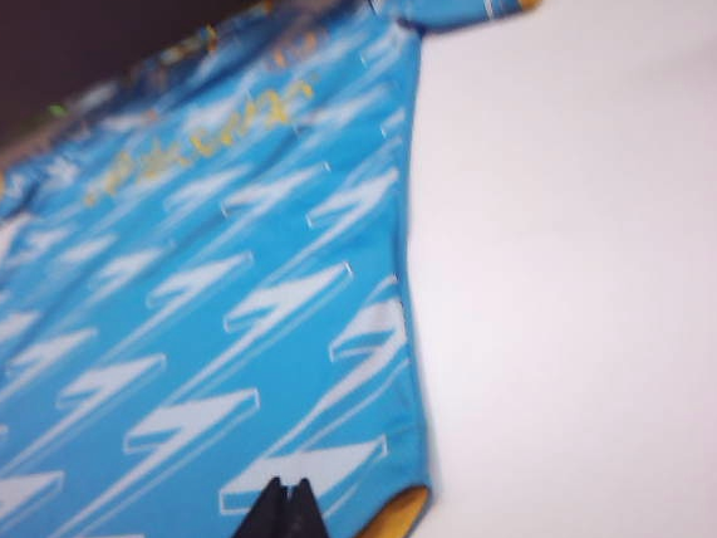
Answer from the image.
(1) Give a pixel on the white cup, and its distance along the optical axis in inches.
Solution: I'd need a view that shows the white cup, and this one doesn't.
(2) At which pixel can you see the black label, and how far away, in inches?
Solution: No black label in view, so I can't say.
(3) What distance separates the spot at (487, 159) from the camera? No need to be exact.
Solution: around 14 inches
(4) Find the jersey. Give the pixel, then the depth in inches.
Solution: (191, 321), 15 inches
